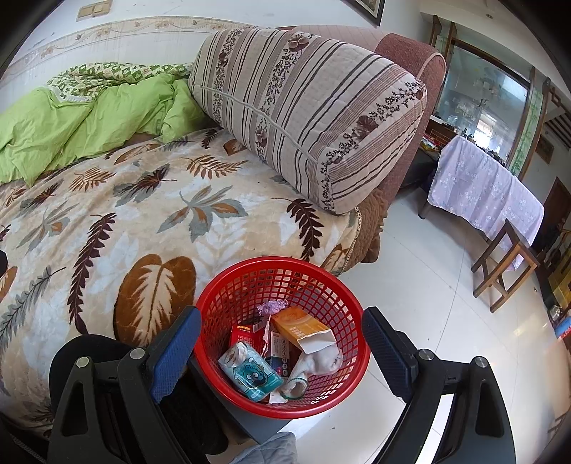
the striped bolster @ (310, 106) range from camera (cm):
34.2
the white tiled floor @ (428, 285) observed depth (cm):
96.5
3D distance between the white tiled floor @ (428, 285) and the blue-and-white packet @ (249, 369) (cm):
109.4
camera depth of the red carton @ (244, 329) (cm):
33.2
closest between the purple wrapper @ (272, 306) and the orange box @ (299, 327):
orange box
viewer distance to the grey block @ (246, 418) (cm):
27.5
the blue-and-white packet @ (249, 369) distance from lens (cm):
24.3
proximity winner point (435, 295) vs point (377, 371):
point (377, 371)
